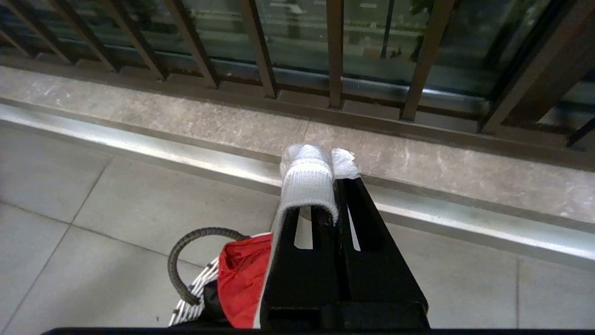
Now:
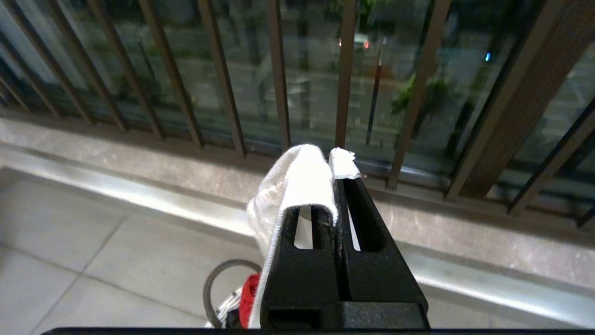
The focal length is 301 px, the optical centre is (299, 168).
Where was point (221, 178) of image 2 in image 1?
[195, 114]
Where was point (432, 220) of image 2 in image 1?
[459, 156]
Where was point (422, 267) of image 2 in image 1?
[442, 210]
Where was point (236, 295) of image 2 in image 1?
[212, 266]
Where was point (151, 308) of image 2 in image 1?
[146, 257]
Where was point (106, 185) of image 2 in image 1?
[75, 128]
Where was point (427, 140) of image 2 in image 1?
[463, 47]
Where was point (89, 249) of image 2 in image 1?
[75, 198]
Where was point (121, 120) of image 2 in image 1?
[57, 46]
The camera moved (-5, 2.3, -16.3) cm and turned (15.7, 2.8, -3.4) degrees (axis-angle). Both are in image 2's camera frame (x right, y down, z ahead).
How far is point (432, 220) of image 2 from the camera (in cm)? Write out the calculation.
Match in image 1: (459, 156)
Lens distortion: small
With the camera's turn undone = (459, 156) rotated by (-15.7, -2.8, 3.4) degrees = (443, 248)
Shift in y = 248 − 220 = 28 px
Pixels from centre = 248 − 168 = 80 px
Depth = (focal length × move down − pixels from centre × move ahead) / shift = (301 × 2.3 − 80 × (-16.3)) / 28 = (692.3 − (-1304)) / 28 = 1996.3 / 28 = 71.3 cm
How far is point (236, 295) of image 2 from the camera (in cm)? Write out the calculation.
Match in image 1: (212, 266)
Lens distortion: small
With the camera's turn undone = (212, 266) rotated by (-15.7, -2.8, 3.4) degrees = (173, 365)
Shift in y = 365 − 295 = 70 px
Pixels from centre = 365 − 168 = 197 px
Depth = (focal length × move down − pixels from centre × move ahead) / shift = (301 × 2.3 − 197 × (-16.3)) / 70 = (692.3 − (-3211.1)) / 70 = 3903.4 / 70 = 55.8 cm
